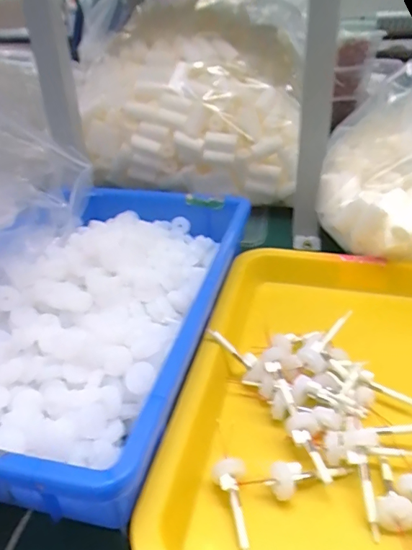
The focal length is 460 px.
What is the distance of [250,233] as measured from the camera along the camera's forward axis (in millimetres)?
561

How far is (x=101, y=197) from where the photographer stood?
540 mm

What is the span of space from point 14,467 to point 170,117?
1.440 ft

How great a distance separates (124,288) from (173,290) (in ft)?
0.132

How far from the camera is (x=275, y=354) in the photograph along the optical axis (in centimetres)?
34.1

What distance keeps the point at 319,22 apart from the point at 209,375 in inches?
13.23

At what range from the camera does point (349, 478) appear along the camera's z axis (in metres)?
0.286

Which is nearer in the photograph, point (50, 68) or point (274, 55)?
point (50, 68)

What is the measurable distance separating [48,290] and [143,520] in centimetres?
21.5

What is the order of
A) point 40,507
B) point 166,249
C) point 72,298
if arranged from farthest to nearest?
point 166,249 → point 72,298 → point 40,507

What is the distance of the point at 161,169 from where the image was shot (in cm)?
60.3

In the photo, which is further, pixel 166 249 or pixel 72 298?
pixel 166 249

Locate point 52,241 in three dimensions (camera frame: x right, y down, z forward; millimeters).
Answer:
(-154, -34, 461)

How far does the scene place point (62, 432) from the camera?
0.287 meters

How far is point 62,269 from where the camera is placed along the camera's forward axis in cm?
39.6

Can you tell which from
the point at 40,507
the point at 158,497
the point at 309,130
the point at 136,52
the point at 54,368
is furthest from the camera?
the point at 136,52

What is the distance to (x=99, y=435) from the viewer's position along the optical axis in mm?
289

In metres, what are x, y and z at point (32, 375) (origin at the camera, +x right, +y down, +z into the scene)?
(-0.121, 0.070, 0.323)

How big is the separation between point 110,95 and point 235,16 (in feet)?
0.690

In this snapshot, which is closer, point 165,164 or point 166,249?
point 166,249

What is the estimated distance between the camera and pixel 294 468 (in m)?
0.280

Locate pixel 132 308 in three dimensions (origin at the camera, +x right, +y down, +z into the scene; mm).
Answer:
(-57, 26, 361)

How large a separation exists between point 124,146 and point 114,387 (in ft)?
1.231
